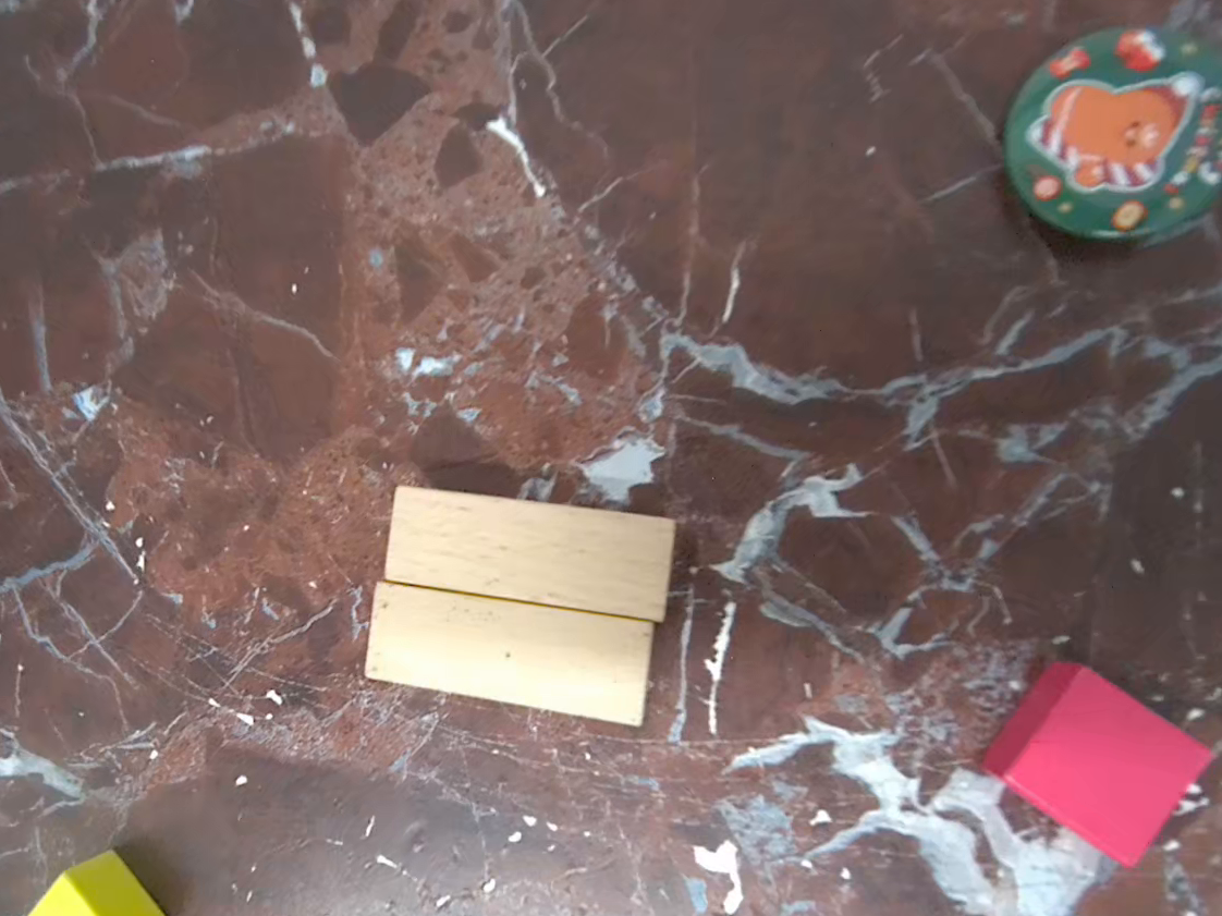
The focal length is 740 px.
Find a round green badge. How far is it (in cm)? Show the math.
Position in the image: (1124, 146)
Endpoints: (1119, 240), (1129, 28)
Apparent size = √((1129 - 1119)² + (240 - 28)²) = 212 px
Physical size ≈ 4.9 cm
Depth = focal length × physical size / apparent size = 740 × 4.9 / 212 = 17.1 cm
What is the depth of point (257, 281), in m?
0.229
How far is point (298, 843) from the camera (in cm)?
21.8
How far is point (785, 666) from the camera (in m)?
0.192
